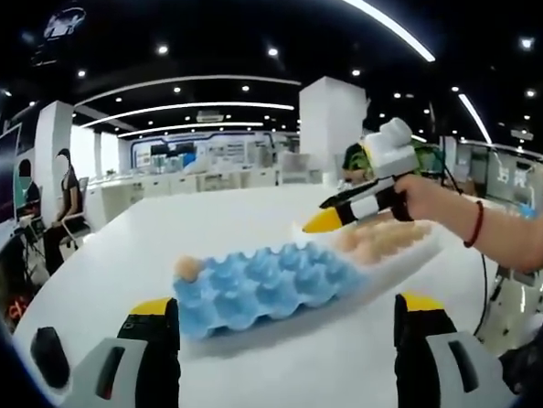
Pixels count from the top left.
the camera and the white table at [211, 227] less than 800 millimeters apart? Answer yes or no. Yes
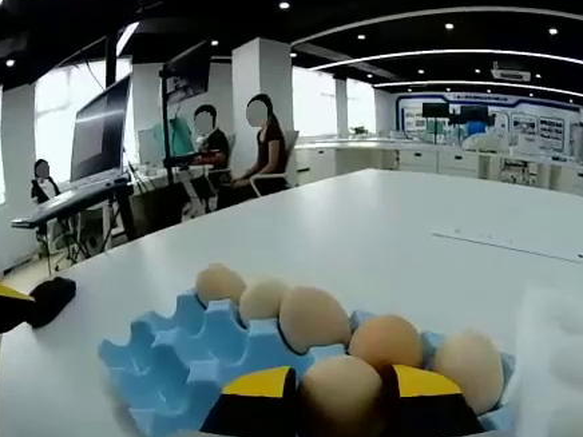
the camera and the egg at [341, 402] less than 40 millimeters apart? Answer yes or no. No
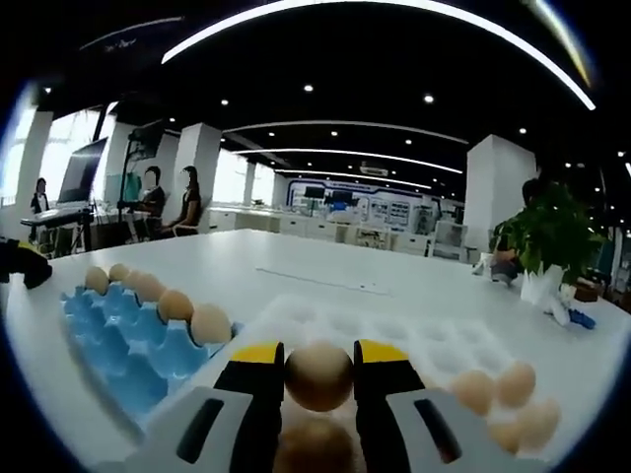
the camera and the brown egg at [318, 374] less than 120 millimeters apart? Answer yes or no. Yes
